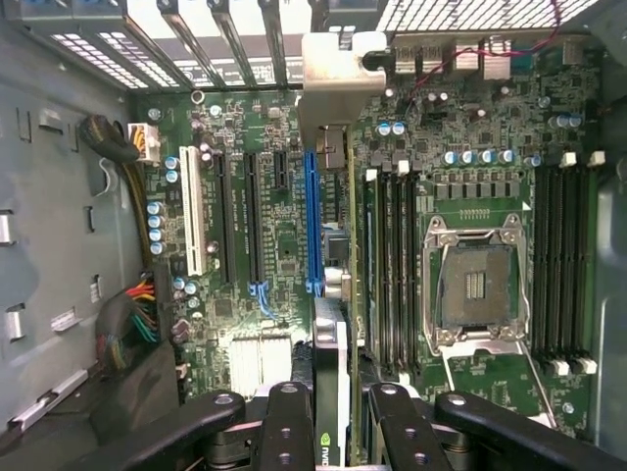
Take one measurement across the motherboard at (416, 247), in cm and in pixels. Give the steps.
True span ≈ 31.7 cm
Endpoints: (154, 256), (594, 241)
Apparent span = √((594 − 154)² + (256 − 241)²) = 440 px
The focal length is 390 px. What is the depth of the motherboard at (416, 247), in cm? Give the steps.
Distance = focal length × true span ÷ apparent span = 390 × 31.7 ÷ 440 = 28.1 cm
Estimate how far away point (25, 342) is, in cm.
15.9
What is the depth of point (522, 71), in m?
0.264
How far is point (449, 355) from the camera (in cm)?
27.2
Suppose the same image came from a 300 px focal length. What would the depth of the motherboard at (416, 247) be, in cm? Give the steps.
Distance = focal length × true span ÷ apparent span = 300 × 31.7 ÷ 440 = 21.6 cm
